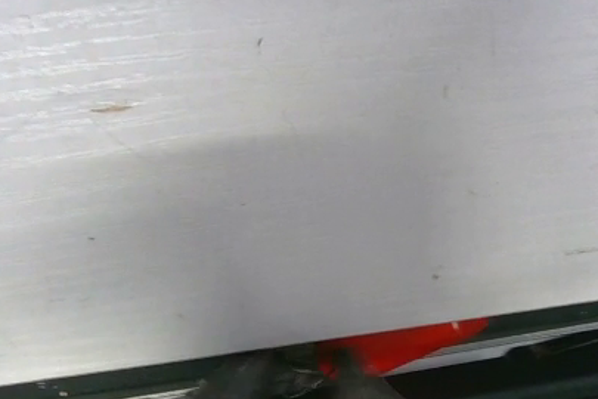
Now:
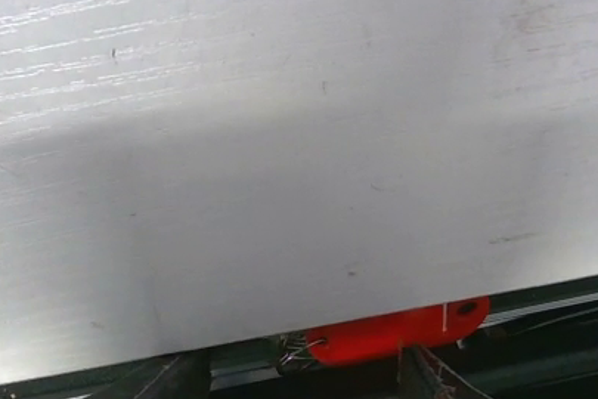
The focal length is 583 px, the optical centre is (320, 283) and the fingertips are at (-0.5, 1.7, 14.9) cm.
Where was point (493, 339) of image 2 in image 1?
[539, 356]
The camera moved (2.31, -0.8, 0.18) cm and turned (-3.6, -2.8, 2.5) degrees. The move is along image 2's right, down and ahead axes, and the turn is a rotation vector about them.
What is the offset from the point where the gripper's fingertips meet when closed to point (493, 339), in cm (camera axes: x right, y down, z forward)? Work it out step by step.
In image 1: (539, 356)
Lens distortion: small
Corrected for the turn = (539, 356) rotated by (3.6, 2.8, -2.5) degrees = (573, 310)
Disparity in x = 573 - 493 = 80 px
Pixels from centre = 573 - 320 = 253 px
Depth = (focal length * move right - pixels from centre * move ahead) / disparity = (583 * 2.31 - 253 * 0.18) / 80 = (1346.73 - 45.54) / 80 = 1301.19 / 80 = 16.3 cm
Right of the camera = (x - centre x) * depth / focal length = (493 - 320) * 16.3 / 583 = 4.8 cm
Down from the camera = (y - centre y) * depth / focal length = (339 - 283) * 16.3 / 583 = 1.6 cm
From the fingertips = (right, down, depth) - fingertips = (4.8, 1.6, 16.3) - (-0.5, 1.7, 14.9) = (5.3, -0.1, 1.4) cm
Between the fingers? no
